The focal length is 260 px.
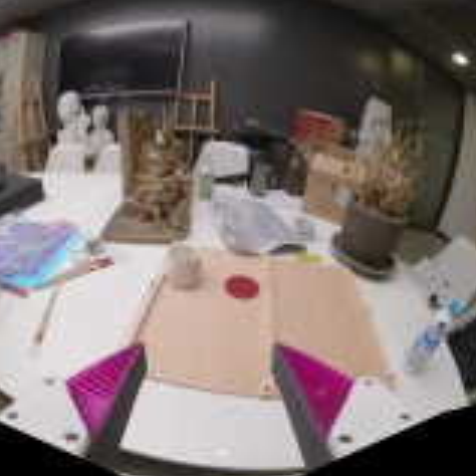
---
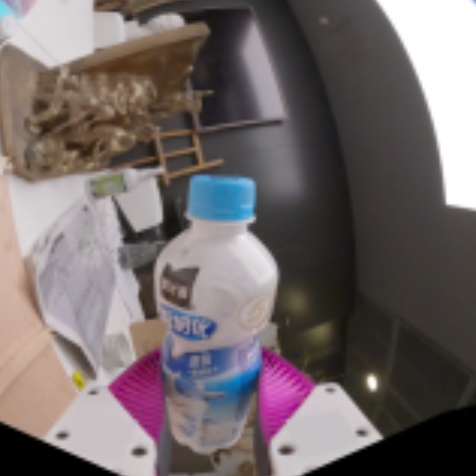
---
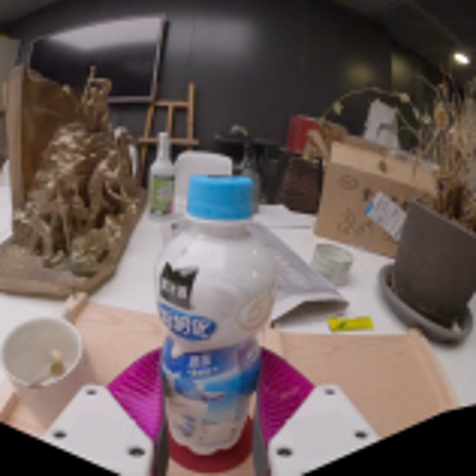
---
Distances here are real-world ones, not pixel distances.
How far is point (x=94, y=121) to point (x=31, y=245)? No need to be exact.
0.3 meters
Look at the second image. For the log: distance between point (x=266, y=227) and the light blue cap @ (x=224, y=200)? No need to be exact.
2.5 meters
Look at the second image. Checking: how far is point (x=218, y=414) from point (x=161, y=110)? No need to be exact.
0.7 meters
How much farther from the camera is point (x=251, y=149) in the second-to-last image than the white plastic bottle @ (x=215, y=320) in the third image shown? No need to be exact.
2.3 meters
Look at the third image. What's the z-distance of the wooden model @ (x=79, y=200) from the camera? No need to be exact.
0.4 meters
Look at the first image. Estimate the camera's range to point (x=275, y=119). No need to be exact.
2.5 meters
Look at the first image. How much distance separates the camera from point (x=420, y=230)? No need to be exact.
3.4 meters
